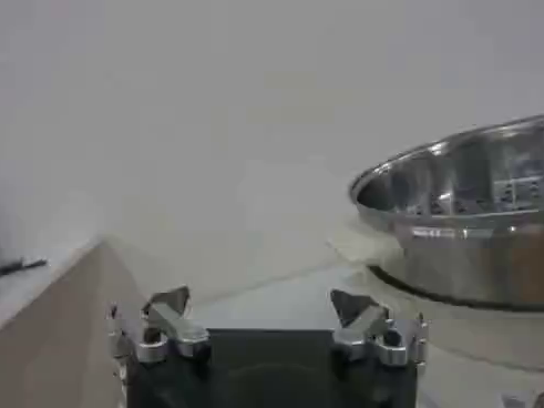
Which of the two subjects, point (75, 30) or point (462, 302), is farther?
point (75, 30)

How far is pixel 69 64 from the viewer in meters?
0.654

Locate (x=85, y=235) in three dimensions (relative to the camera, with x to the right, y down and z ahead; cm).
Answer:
(-38.0, 6.4, 72.0)

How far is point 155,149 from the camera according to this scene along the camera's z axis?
2.259 feet

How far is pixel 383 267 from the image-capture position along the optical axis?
0.345m

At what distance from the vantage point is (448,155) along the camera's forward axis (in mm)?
480

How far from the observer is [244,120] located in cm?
68.0

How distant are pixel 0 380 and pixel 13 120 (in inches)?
23.10

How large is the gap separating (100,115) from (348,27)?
1.569 feet

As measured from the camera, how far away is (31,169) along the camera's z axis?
0.692 metres

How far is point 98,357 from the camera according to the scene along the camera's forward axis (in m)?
0.773

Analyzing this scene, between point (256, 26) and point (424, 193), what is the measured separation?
0.409 meters

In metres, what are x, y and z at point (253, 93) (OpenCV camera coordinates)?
(-0.035, -0.201, 0.670)

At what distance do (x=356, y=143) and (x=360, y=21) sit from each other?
0.681 ft

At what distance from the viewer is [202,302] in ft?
2.443

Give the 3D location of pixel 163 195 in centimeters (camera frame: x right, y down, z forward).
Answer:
(-21.4, -1.6, 70.7)

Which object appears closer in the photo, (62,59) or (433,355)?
(433,355)

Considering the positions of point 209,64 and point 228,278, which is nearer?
point 209,64

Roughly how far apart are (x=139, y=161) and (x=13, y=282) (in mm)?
294

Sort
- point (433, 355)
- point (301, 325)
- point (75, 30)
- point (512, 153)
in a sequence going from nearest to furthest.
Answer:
point (433, 355)
point (512, 153)
point (301, 325)
point (75, 30)

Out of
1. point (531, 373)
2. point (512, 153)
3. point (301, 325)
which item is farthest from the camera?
point (301, 325)

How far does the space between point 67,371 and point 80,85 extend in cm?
61.5

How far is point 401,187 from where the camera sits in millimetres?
469
